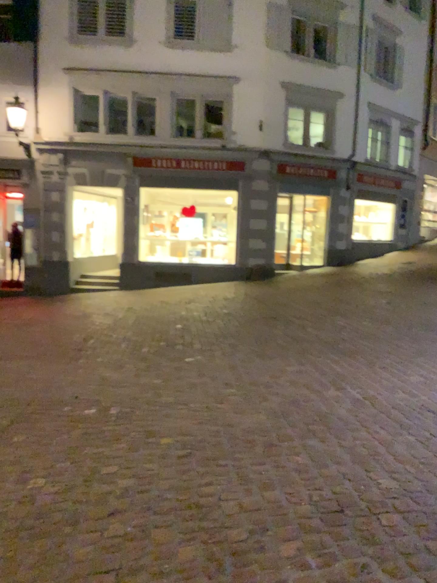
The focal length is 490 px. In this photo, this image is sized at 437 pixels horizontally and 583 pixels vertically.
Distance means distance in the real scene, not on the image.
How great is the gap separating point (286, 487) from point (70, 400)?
7.38 feet

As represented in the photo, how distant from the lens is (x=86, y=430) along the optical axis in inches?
131

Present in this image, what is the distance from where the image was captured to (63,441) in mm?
3164

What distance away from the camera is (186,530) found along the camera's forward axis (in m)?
2.08

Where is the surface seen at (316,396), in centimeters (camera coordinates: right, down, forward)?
(74, 83, 363)

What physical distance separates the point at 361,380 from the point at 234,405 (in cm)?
108

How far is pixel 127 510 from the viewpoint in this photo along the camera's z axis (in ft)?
7.48

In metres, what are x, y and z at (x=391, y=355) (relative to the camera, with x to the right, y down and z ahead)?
(1.61, 0.65, 4.51)

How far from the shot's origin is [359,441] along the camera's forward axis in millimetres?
2797

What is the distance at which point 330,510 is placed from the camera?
6.99 feet

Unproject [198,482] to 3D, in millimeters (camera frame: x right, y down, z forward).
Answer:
(-99, 1003, 2473)

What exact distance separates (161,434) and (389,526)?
5.16 feet

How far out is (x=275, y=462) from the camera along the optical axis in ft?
8.62

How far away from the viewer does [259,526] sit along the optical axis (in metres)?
2.06

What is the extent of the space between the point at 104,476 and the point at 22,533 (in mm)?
533

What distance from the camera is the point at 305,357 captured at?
185 inches
